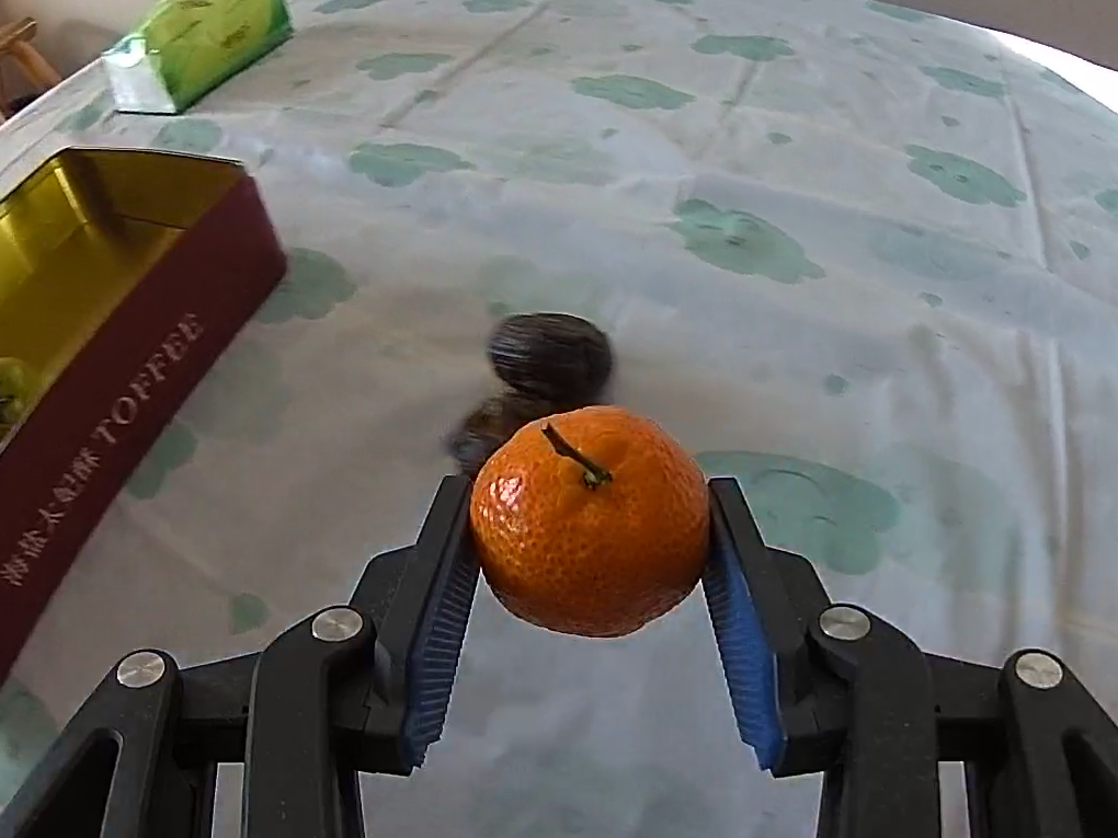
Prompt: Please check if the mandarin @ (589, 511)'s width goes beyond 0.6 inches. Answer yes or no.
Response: yes

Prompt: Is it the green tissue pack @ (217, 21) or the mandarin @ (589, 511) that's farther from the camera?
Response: The green tissue pack is the farther one.

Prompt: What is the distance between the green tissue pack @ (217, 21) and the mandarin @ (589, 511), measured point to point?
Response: 19.1 inches

